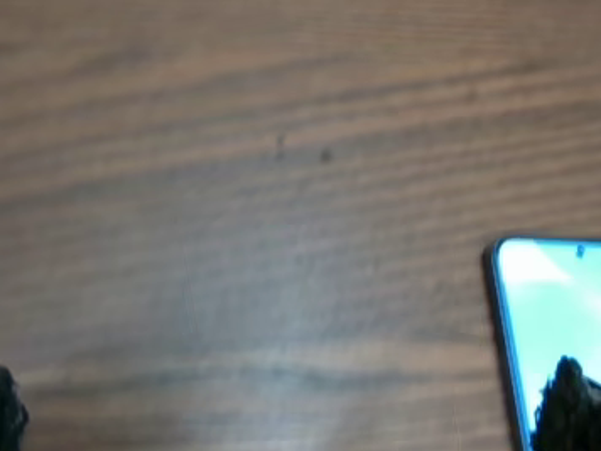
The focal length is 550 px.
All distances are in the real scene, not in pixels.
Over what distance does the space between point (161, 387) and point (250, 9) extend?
0.158 metres

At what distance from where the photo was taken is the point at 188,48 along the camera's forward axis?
21.8cm

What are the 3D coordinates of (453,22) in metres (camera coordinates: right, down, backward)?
(0.072, -0.096, -0.257)

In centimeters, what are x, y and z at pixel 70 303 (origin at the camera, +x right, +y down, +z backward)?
(-7.2, 2.4, -17.2)

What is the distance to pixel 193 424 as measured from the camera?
167 mm

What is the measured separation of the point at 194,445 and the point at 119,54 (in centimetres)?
14.4

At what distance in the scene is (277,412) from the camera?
0.174 meters

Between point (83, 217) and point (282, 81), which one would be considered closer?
point (83, 217)

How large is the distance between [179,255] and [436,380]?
9.7 cm

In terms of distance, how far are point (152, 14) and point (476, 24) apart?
5.94 inches

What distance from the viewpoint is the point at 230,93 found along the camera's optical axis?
21.4 cm

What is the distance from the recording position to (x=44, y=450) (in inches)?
6.13

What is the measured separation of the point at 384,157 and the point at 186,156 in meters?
0.077

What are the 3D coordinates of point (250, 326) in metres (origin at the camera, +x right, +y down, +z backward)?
(-0.016, 0.033, -0.182)

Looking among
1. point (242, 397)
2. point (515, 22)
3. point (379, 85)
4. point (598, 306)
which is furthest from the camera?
point (515, 22)

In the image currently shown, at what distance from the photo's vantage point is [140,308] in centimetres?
17.6

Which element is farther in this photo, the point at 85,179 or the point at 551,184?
the point at 551,184

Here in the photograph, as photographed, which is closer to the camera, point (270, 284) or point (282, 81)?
point (270, 284)

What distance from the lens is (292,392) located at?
177 mm

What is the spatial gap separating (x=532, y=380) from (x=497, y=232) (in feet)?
0.188

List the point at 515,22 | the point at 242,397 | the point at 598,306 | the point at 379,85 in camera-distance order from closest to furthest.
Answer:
1. the point at 242,397
2. the point at 598,306
3. the point at 379,85
4. the point at 515,22

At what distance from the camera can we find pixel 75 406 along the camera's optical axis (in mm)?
161

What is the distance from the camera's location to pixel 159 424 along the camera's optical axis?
165 millimetres
